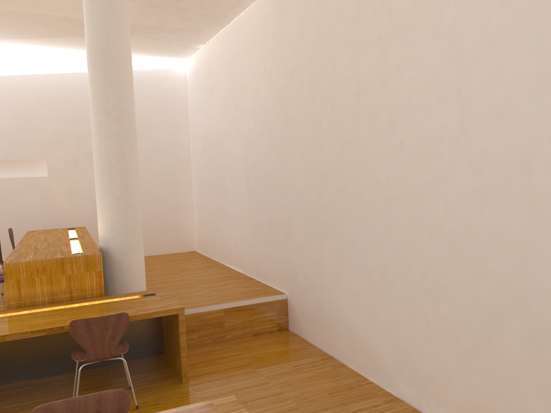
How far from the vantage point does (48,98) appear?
7247 millimetres

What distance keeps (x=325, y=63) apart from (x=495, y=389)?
105 inches

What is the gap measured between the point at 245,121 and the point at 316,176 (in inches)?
72.1

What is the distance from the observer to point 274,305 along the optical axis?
16.0 ft

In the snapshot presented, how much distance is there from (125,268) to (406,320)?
278 centimetres

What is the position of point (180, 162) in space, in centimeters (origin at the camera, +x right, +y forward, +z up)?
(-161, 811, 75)

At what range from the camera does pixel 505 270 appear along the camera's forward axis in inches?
96.9

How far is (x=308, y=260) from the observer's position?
14.6 ft

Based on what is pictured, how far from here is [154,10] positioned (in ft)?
17.9

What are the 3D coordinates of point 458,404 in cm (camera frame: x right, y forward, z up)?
(108, 282, -117)

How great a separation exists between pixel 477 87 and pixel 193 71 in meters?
5.85

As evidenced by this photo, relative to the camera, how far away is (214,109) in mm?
6784

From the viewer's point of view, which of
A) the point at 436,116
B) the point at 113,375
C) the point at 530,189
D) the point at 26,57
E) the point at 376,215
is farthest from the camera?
the point at 26,57

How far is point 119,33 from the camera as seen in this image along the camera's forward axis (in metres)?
4.61

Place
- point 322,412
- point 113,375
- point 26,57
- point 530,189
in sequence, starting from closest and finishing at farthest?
point 530,189
point 322,412
point 113,375
point 26,57

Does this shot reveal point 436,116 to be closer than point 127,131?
Yes

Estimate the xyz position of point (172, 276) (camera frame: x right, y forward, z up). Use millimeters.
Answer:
(-1318, 6104, -898)

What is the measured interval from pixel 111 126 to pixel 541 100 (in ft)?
12.1

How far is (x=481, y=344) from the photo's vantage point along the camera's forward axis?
104 inches

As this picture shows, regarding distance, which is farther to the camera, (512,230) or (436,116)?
(436,116)

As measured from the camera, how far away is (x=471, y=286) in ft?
8.77

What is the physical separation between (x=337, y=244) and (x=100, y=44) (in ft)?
9.60
